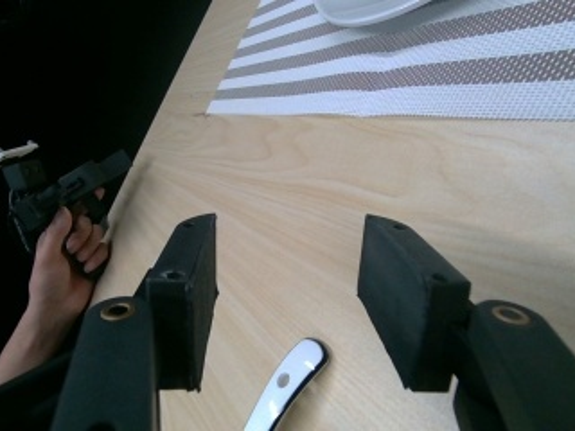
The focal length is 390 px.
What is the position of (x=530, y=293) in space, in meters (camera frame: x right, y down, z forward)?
(0.069, 0.022, 0.118)

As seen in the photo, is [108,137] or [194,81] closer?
[194,81]

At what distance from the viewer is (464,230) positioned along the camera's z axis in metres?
0.140

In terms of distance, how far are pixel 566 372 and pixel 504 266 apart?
2.99 inches

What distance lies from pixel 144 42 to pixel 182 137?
783 mm

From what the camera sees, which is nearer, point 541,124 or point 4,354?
point 541,124

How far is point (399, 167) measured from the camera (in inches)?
6.79

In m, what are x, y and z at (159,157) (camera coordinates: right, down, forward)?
(-0.154, -0.070, 0.455)

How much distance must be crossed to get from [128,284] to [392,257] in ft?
1.111

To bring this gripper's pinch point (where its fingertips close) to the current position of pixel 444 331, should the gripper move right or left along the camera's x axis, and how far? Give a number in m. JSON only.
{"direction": "right", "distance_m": 0.030}

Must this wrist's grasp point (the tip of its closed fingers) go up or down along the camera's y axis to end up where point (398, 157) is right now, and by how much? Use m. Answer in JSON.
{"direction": "up", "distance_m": 0.032}

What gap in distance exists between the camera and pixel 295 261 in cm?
20.0

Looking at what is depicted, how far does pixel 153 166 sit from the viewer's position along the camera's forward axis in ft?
1.501

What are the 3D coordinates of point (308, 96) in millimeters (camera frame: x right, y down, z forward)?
(12, -76, 249)

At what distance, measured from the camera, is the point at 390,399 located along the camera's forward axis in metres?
0.136

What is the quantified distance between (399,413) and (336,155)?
0.405ft

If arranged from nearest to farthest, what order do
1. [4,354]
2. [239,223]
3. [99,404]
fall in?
[99,404] < [239,223] < [4,354]

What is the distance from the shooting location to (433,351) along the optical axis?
0.075 meters

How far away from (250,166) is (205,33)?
1.056 ft

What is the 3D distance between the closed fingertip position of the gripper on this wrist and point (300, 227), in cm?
9.5

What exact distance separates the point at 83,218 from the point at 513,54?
430 mm

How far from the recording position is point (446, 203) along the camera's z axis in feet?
0.489

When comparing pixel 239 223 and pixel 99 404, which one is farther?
pixel 239 223

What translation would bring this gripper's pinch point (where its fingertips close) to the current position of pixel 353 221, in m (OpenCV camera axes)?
(0.031, -0.004, 0.068)

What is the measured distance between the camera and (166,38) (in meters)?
1.060

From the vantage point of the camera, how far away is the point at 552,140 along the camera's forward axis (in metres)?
0.130

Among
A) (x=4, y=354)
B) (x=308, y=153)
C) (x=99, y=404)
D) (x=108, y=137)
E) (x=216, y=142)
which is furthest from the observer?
(x=108, y=137)
